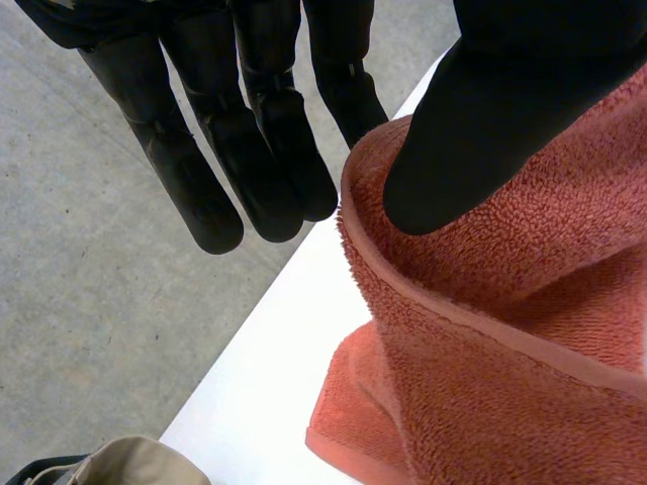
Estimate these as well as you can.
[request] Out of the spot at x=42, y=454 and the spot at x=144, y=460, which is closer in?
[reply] the spot at x=144, y=460
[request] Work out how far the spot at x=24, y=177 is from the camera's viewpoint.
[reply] roughly 0.559m
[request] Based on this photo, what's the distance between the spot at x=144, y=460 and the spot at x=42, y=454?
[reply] roughly 0.384m
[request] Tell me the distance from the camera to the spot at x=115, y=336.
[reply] roughly 0.594m
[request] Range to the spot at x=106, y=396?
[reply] roughly 0.582m
